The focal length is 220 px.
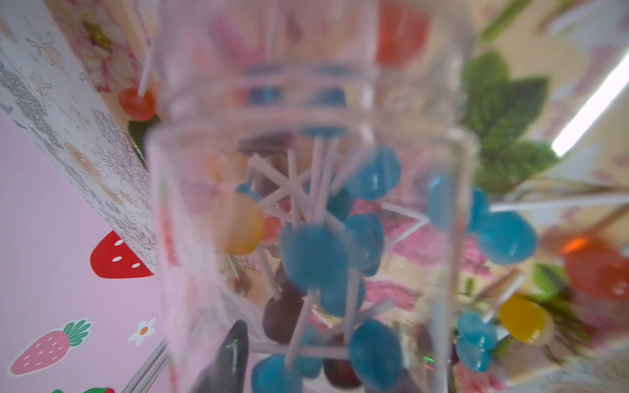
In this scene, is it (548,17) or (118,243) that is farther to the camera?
(118,243)

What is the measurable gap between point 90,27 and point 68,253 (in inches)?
14.72

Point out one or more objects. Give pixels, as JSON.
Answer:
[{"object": "jar", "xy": [306, 203]}]

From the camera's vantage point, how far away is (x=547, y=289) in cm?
8.2

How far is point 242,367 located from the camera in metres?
0.076

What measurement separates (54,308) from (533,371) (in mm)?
549

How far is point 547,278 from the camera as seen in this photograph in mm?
79

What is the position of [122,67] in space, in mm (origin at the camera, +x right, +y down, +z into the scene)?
(-94, -65, 112)

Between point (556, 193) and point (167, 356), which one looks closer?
point (556, 193)

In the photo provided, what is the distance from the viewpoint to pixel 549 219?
6.9 centimetres

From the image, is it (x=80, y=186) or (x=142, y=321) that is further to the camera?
(x=142, y=321)

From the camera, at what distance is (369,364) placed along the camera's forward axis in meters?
0.073

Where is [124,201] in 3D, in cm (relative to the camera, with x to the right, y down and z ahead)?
(-19.9, -0.3, 24.1)

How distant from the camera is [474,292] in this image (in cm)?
9.6

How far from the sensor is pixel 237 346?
0.077m

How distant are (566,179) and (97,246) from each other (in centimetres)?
52.1

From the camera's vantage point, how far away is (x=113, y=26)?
3.90 inches

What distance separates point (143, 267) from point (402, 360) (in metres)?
0.525
